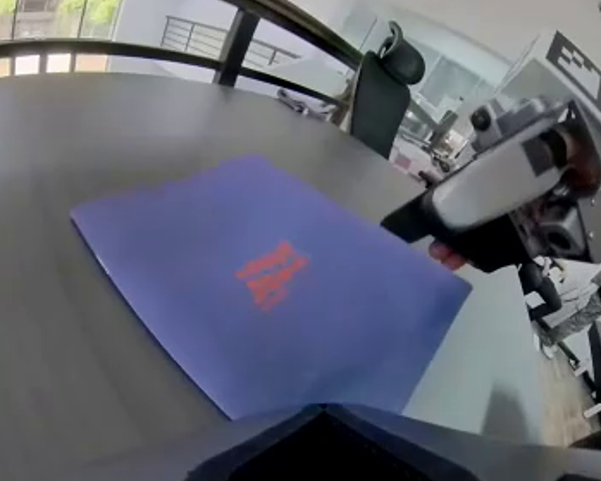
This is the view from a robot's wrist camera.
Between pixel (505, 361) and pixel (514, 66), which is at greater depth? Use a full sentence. Comparing pixel (514, 66) and pixel (505, 361), the more distant object is pixel (514, 66).
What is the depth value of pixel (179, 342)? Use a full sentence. From the viewpoint of this photo, pixel (179, 342) is 0.105 m away.
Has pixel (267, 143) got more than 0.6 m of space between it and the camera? Nope
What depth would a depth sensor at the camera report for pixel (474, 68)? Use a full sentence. The distance from the camera to pixel (474, 68) is 3.266 m.
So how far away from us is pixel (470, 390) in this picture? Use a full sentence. From where the picture was taken, pixel (470, 390) is about 0.153 m away.
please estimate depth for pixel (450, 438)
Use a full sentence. The z-distance from the camera to pixel (450, 438) is 0.058 m.
